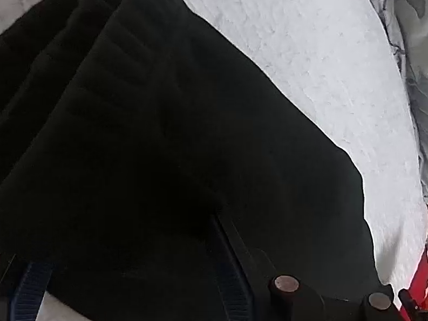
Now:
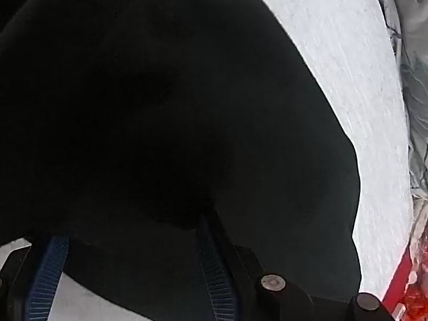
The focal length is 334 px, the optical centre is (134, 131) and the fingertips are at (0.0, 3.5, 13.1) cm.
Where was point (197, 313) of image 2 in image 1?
out of view
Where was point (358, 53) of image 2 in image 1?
[360, 82]
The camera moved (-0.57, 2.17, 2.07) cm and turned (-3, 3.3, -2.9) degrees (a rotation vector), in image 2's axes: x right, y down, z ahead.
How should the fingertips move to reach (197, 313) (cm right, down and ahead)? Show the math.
Same point in image 1: out of view, so can't triangulate
Depth by eye ≈ 15.6 cm
Right of the camera ≈ 3.3 cm
Down from the camera ≈ 9.7 cm
Offset = (right, down, depth) - fingertips = (3.3, 9.7, 15.6) - (0.0, 3.5, 13.1) = (3.3, 6.2, 2.5) cm
Would closing now pinch that exact spot? no
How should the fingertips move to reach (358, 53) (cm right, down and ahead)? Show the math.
Same point in image 1: (360, 82)
Lens distortion: too large to triangulate
Depth by eye ≈ 25.1 cm
Right of the camera ≈ 20.7 cm
Down from the camera ≈ -7.2 cm
Offset = (right, down, depth) - fingertips = (20.7, -7.2, 25.1) - (0.0, 3.5, 13.1) = (20.7, -10.7, 12.0) cm
Would closing now pinch that exact spot? no
